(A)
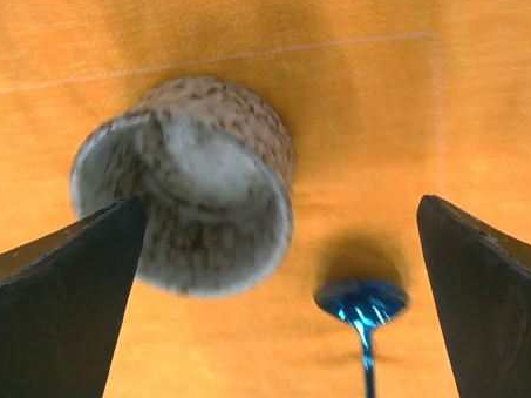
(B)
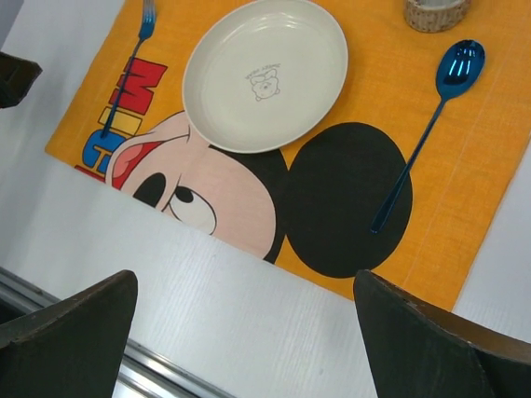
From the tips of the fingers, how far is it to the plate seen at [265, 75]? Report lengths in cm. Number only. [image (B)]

35.4

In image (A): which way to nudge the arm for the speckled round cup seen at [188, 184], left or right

left

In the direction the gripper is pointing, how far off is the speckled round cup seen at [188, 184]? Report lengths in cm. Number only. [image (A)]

2.3

